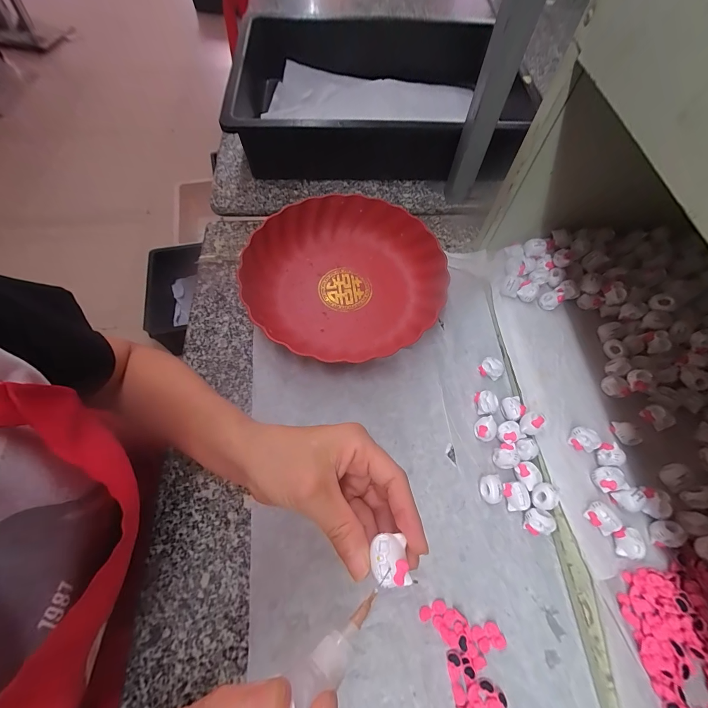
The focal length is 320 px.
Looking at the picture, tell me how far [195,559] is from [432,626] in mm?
219

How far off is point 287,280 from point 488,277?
0.265m

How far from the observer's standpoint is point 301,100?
572mm

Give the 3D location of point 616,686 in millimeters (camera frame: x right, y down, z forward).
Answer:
(207, 262, 251)

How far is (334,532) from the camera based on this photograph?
0.183 metres

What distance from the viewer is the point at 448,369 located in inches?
14.81

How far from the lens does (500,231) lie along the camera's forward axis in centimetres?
41.2

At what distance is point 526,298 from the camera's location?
1.284 feet

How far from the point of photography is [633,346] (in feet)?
1.178

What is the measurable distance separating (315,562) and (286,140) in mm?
498

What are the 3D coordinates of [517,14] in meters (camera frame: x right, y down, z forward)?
(0.155, -0.323, 0.299)

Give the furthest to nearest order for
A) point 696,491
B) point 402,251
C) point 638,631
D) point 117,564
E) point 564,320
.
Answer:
point 402,251, point 564,320, point 696,491, point 638,631, point 117,564

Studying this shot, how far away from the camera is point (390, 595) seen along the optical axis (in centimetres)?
28.6

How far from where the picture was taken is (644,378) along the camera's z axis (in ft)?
1.070

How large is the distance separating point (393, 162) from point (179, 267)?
1081 mm

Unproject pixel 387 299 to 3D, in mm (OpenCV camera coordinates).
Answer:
(45, -73, 424)

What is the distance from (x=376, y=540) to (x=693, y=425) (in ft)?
1.224

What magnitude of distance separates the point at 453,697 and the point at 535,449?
0.215 meters

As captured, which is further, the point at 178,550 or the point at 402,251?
the point at 402,251

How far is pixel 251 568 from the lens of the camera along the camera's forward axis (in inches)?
11.59

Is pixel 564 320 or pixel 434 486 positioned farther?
pixel 564 320

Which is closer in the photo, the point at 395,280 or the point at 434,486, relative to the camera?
the point at 434,486

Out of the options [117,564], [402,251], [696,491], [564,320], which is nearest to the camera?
[117,564]
